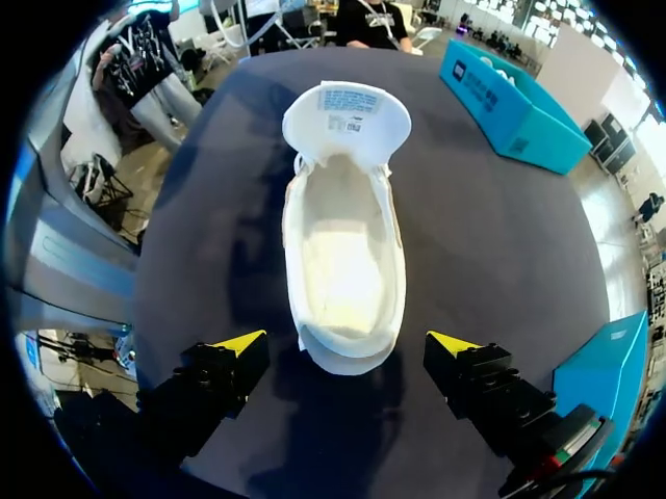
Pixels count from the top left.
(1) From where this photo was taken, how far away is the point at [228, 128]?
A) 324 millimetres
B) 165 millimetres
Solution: A
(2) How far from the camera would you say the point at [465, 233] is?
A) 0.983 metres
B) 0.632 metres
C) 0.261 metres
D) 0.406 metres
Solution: C
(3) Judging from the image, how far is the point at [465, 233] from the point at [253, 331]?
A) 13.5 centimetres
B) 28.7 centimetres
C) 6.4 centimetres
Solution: B
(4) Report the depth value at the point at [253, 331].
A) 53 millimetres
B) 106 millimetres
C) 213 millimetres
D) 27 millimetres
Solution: C
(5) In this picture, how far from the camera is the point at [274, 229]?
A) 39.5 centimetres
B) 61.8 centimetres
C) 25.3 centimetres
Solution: C
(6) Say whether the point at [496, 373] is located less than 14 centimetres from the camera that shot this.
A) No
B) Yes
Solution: B
